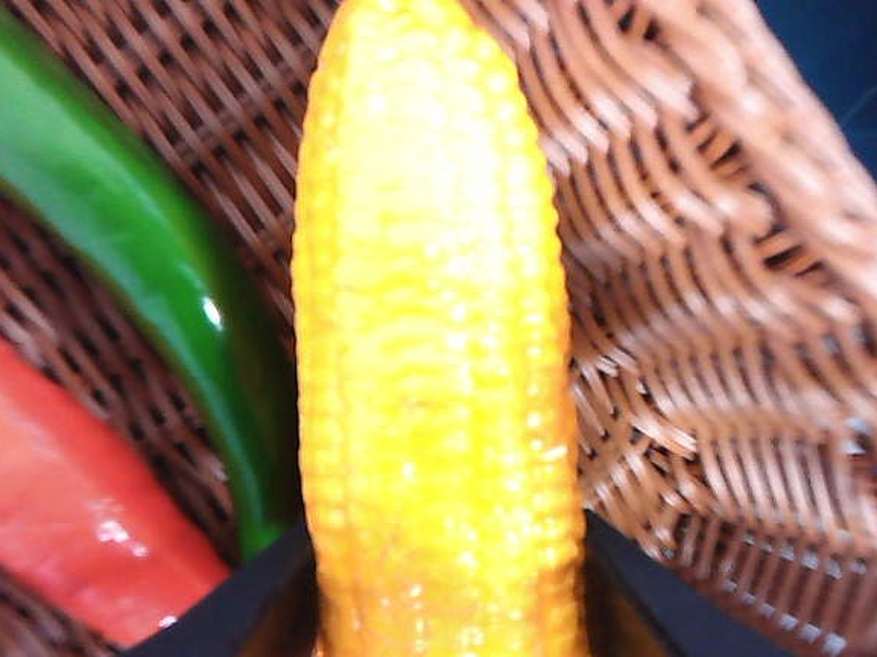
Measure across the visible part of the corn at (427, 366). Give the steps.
True size ≈ 4.1 cm
Endpoints: (299, 376), (566, 356)
Size in the image = √((566 − 299)² + (376 − 356)²) = 268 px
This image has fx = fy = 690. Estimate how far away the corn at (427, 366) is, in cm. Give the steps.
Depth = focal length × true size ÷ size in the image = 690 × 4.1 ÷ 268 = 10.6 cm
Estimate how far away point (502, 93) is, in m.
0.104
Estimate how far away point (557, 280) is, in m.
0.106
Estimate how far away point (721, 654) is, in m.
0.076
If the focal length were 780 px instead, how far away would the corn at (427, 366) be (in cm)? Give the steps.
Depth = focal length × true size ÷ size in the image = 780 × 4.1 ÷ 268 = 11.9 cm
